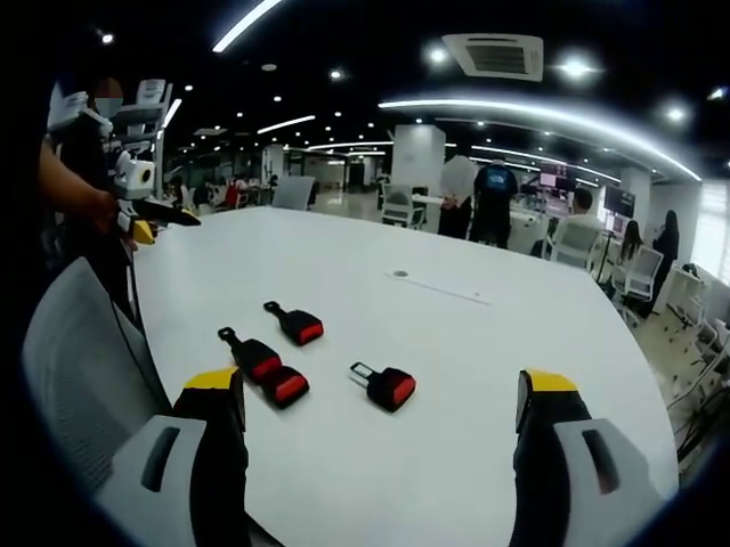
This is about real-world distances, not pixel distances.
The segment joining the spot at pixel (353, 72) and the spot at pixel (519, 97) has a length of 2.87 meters.
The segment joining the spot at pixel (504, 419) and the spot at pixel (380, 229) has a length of 1.12 meters.
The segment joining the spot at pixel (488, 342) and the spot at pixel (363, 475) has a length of 0.32 meters.
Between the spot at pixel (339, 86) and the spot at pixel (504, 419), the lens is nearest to the spot at pixel (504, 419).
